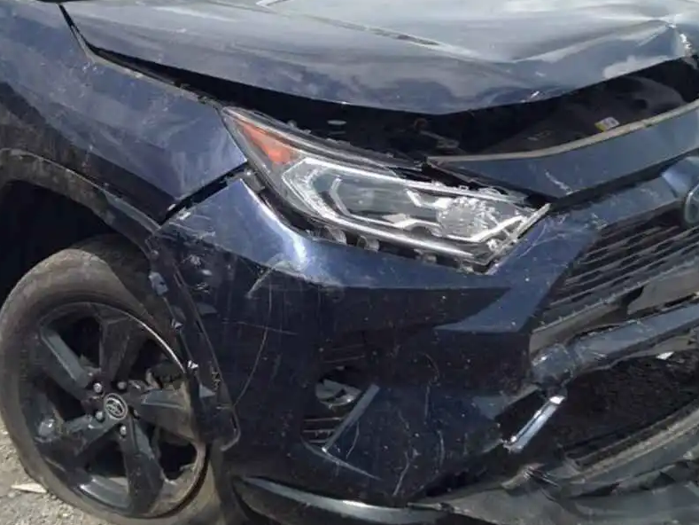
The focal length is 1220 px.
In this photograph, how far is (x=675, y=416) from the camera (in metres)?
2.94

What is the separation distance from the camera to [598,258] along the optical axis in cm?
265

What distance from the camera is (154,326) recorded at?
8.92ft

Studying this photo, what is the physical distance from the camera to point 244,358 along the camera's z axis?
2504mm

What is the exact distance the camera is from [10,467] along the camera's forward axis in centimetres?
338

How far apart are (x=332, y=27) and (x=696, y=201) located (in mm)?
927

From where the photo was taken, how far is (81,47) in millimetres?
2817

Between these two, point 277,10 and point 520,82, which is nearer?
point 520,82

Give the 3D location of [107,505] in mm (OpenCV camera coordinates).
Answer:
(-613, 612, 3070)

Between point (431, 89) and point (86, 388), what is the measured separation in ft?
3.80

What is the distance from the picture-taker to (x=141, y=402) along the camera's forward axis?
285 centimetres

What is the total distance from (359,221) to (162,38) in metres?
0.66

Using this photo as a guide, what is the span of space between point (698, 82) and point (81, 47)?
1603 millimetres

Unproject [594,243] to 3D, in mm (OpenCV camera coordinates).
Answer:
(509, -41, 2595)

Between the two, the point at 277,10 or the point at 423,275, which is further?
the point at 277,10

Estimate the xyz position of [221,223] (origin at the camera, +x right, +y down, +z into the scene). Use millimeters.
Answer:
(-263, -80, 2493)

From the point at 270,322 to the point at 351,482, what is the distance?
38cm

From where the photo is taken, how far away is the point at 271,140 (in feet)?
8.28

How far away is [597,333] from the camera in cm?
270

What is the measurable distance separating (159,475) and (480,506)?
0.83 metres

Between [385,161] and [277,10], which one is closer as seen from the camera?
[385,161]
